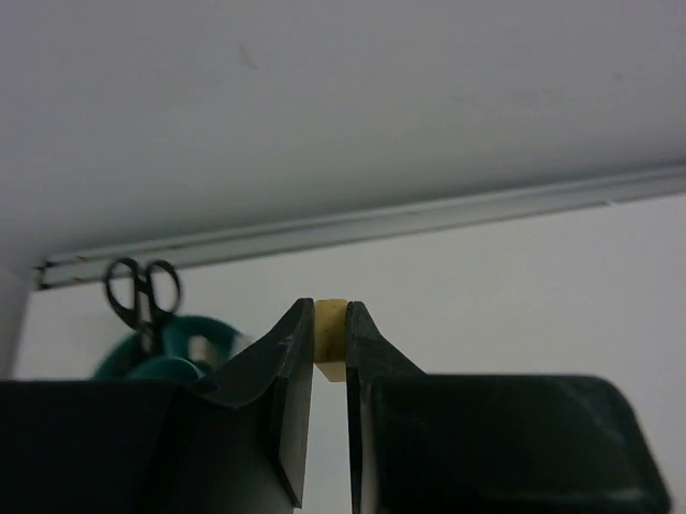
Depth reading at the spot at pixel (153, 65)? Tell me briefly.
351 millimeters or so.
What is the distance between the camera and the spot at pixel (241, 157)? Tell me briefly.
Roughly 457 millimeters.
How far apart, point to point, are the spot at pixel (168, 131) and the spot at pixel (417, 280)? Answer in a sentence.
The distance is about 305 millimeters.
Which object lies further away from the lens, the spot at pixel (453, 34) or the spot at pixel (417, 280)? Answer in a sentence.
That's the spot at pixel (417, 280).
